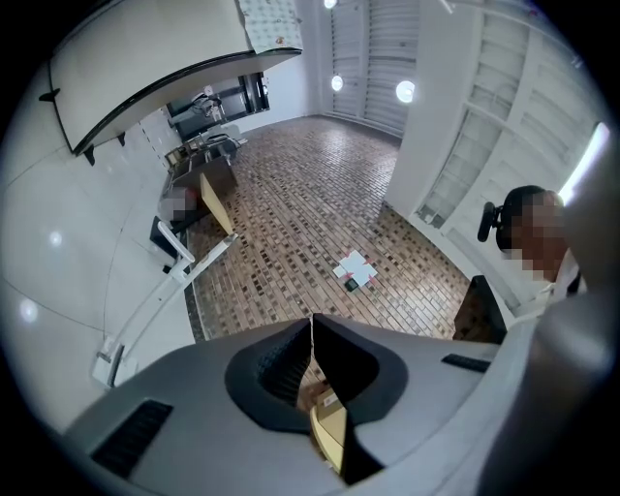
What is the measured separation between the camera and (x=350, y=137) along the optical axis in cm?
321.3

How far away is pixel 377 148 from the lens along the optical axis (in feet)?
9.051

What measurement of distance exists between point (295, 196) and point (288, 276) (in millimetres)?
1109

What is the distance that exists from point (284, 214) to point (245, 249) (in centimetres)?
60.0

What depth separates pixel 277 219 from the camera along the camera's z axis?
1.657m

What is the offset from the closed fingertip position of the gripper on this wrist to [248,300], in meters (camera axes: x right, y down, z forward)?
(-0.544, 0.433, 1.041)

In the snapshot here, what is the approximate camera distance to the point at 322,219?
1618 millimetres

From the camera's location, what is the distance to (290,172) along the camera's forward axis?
2241 mm

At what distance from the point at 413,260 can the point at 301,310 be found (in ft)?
3.777

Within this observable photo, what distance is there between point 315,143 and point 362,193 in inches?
80.61

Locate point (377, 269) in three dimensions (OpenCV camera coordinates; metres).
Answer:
(0.598, 0.232, 1.246)

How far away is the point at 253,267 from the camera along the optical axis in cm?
132.8

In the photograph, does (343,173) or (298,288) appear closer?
(298,288)

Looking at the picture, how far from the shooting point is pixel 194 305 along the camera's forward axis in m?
1.104

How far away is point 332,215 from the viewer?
1.645 metres

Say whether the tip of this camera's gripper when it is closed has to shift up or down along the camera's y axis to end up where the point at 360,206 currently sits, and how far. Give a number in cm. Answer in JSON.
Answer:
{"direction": "up", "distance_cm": 51.1}

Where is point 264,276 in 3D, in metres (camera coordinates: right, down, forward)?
(-0.418, 0.294, 1.272)

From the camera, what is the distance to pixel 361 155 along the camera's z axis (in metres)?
2.527

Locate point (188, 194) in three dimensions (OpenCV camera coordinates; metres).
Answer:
(-1.495, -0.610, 1.424)

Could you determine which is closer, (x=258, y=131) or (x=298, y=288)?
(x=298, y=288)

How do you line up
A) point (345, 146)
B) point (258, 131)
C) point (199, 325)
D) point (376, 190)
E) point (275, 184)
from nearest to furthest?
point (199, 325) → point (376, 190) → point (275, 184) → point (345, 146) → point (258, 131)

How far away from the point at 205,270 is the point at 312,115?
7.119 metres

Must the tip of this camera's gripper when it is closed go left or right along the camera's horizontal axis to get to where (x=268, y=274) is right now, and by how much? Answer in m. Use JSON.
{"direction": "left", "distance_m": 0.392}

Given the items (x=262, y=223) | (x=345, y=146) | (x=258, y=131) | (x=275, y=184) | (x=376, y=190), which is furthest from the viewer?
(x=258, y=131)

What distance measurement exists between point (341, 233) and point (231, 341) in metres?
1.475

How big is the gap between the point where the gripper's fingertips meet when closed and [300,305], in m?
1.104

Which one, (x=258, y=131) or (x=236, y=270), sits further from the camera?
(x=258, y=131)
